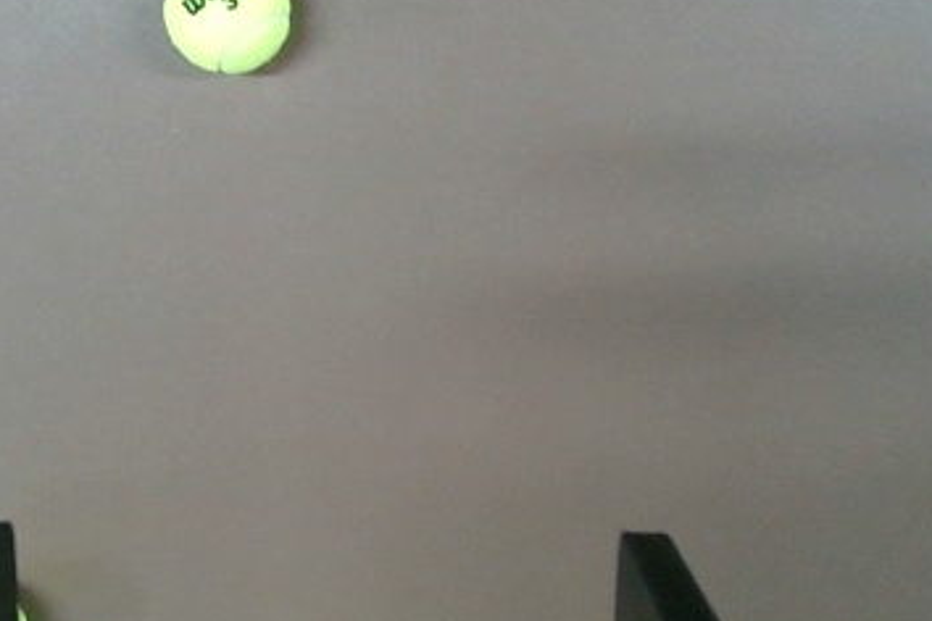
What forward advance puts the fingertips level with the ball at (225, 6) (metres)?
0.384 m
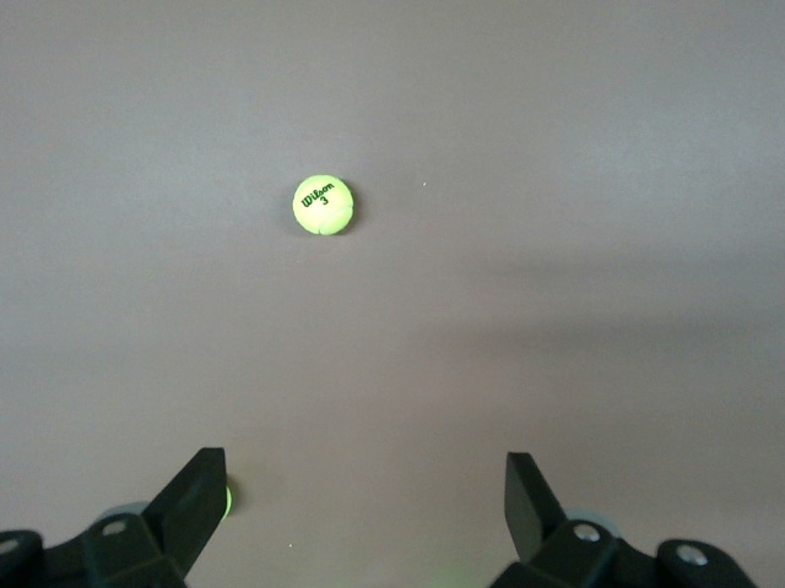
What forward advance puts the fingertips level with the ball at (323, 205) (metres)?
0.374 m
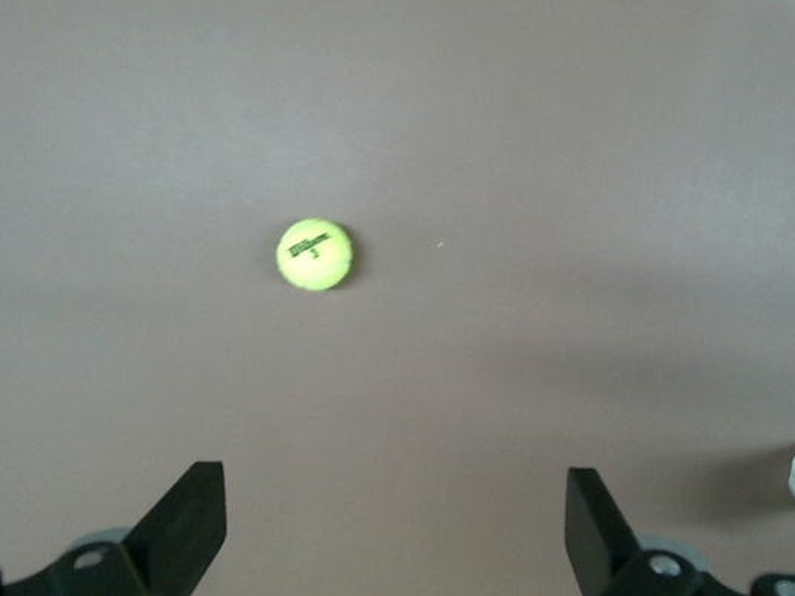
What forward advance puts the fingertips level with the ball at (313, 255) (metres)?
0.375 m
